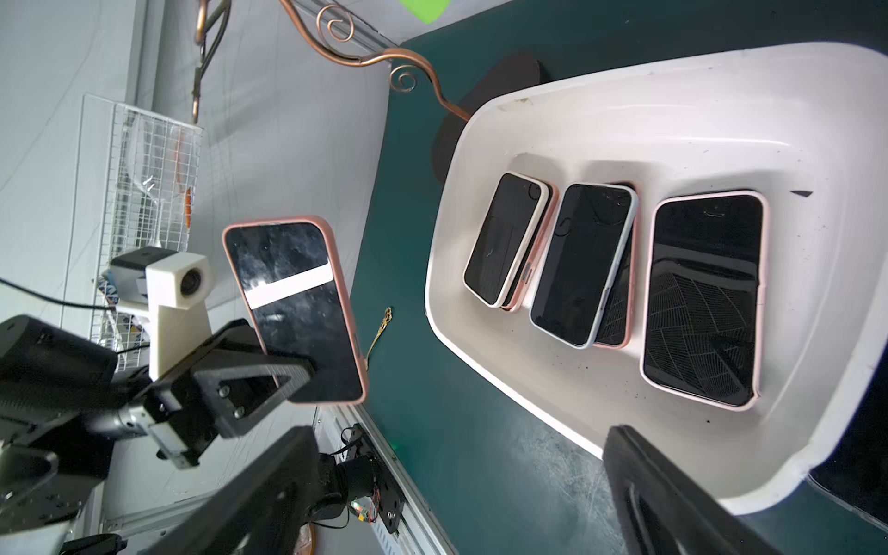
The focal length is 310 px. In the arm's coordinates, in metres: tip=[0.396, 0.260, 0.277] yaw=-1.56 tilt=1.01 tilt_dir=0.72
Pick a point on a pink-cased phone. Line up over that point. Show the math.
Pink-cased phone: pixel (316, 220)
Where the gripper would land: (660, 389)
Offset right in the picture ≈ -0.124 m
Offset up in the picture ≈ 0.103 m
Picture right, in the arm's axes = (cos(yaw), sin(yaw)) = (cos(-1.56), sin(-1.56)) = (0.011, -1.000)
Picture up, in the arm's axes = (-sin(yaw), cos(yaw)) = (1.000, 0.011)
Move = offset right × picture right + offset up × picture up = -0.124 × (0.011, -1.000) + 0.103 × (1.000, 0.011) = (0.102, 0.125) m
New position = tip + move = (0.396, 0.260) + (0.102, 0.125) = (0.498, 0.385) m
Distance to move = √(0.102² + 0.125²) = 0.161 m
Lined up to begin with (within 0.02 m)? 0.161 ≥ 0.02, so no
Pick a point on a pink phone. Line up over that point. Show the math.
Pink phone: pixel (282, 253)
Where the gripper would land: (660, 389)
Offset right in the picture ≈ -0.149 m
Offset up in the picture ≈ 0.086 m
Picture right, in the arm's axes = (cos(yaw), sin(yaw)) = (cos(-1.56), sin(-1.56)) = (0.011, -1.000)
Picture up, in the arm's axes = (-sin(yaw), cos(yaw)) = (1.000, 0.011)
Move = offset right × picture right + offset up × picture up = -0.149 × (0.011, -1.000) + 0.086 × (1.000, 0.011) = (0.084, 0.150) m
New position = tip + move = (0.396, 0.260) + (0.084, 0.150) = (0.480, 0.410) m
Distance to move = √(0.084² + 0.150²) = 0.172 m
Lined up to begin with (within 0.02 m)? 0.172 ≥ 0.02, so no
